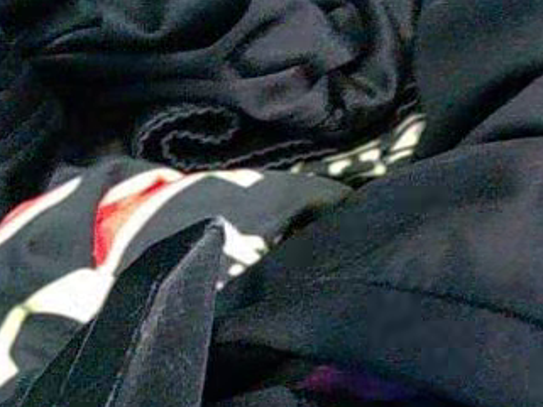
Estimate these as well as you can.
What's the z-distance of the spot at 394,402 from the camera? (in centimetres)
=> 11.8 centimetres
What's the depth of the spot at 76,206 in this frame? (in centimetres)
=> 20.0 centimetres
Compute the depth of the spot at 361,369 in camera coordinates. (in centimetres)
=> 10.6 centimetres
What's the z-distance of the spot at 528,26 from the camera? (in centimetres)
=> 14.6 centimetres
In three-dimensional space, how far apart are the spot at 525,363 and the spot at 70,22? (in centimetres)
=> 20.0 centimetres
